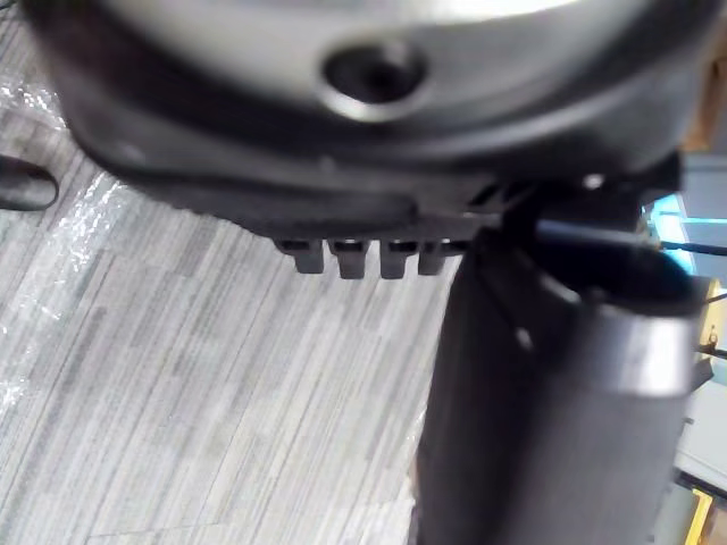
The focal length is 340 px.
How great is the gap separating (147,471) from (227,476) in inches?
7.38

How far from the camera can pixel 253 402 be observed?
2.757ft

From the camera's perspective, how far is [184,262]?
667 mm

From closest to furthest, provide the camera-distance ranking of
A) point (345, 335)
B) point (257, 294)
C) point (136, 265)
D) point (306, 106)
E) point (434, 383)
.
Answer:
1. point (306, 106)
2. point (434, 383)
3. point (136, 265)
4. point (257, 294)
5. point (345, 335)

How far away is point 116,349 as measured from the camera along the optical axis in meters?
0.633

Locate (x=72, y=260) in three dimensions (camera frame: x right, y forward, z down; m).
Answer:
(-0.506, 0.565, -0.055)

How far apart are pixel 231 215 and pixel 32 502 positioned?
2.921 ft

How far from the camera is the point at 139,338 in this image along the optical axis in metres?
0.651

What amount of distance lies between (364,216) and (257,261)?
0.739 metres

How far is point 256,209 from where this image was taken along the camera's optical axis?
0.062 m

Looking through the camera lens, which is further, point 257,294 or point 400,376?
point 400,376

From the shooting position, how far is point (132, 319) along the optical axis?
2.089 ft

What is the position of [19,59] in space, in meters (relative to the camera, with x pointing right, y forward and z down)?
(-0.515, 0.470, -0.338)

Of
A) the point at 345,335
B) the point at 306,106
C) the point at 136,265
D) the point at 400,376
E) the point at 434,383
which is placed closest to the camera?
the point at 306,106

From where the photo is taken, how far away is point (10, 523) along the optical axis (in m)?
0.586

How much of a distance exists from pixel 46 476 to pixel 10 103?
24.56 inches

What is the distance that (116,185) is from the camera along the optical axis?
0.576 metres

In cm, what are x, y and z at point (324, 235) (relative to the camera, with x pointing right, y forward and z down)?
(-1.4, 8.8, -1.5)

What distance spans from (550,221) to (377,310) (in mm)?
974

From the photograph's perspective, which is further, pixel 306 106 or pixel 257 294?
pixel 257 294

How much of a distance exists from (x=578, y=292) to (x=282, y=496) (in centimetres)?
113.2

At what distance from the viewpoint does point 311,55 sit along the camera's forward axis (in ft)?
0.136

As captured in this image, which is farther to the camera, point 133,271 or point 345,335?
point 345,335
